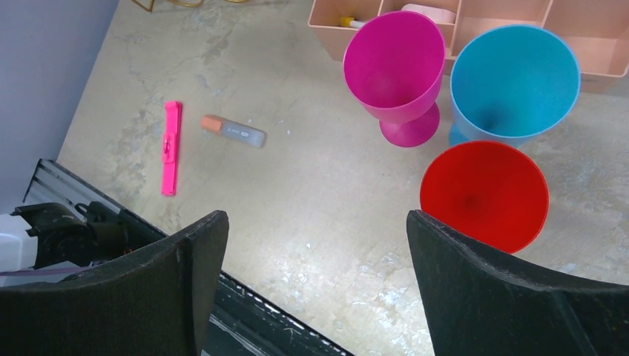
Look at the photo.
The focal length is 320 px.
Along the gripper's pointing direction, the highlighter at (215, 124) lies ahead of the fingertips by 12.0 inches.
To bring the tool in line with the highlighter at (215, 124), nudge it left.
